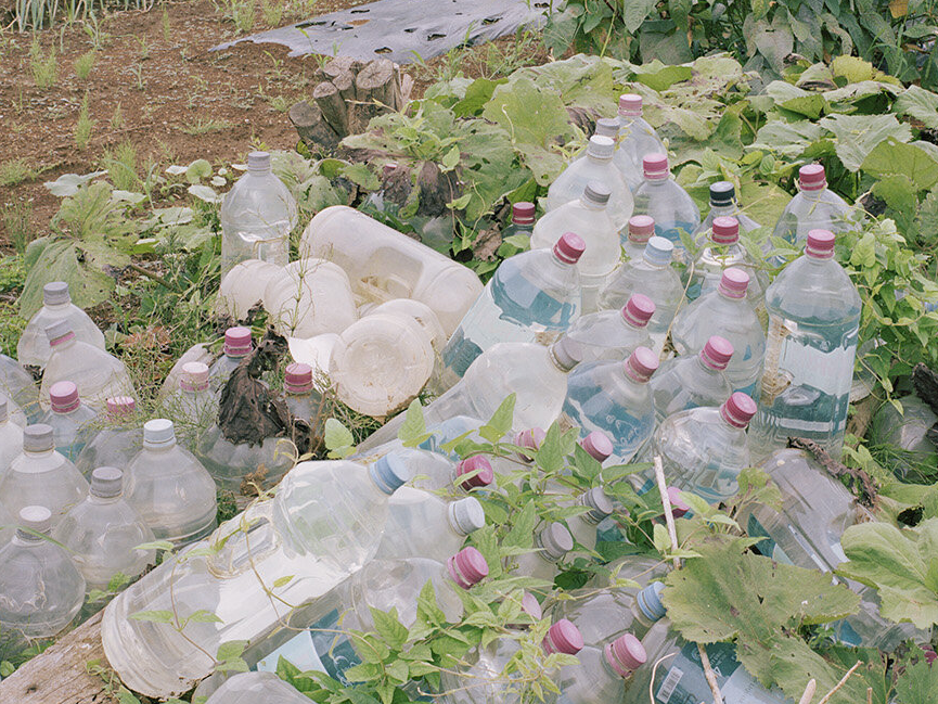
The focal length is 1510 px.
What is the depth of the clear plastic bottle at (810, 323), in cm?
246.5
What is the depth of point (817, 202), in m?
2.574
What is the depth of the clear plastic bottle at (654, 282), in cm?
242.4
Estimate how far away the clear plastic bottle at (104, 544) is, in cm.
220.7
